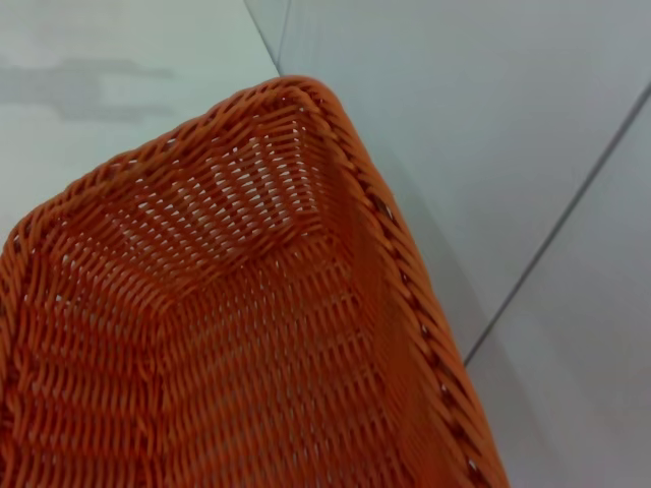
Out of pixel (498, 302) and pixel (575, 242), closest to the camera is pixel (575, 242).
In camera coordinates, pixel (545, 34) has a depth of 26.7 centimeters.
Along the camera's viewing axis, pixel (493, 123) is 30.2 centimeters out.
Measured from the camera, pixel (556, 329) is 27.7 centimeters away.
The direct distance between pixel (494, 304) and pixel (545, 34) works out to 13.0 centimeters.
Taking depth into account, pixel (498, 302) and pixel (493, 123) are 8.9 centimeters apart.
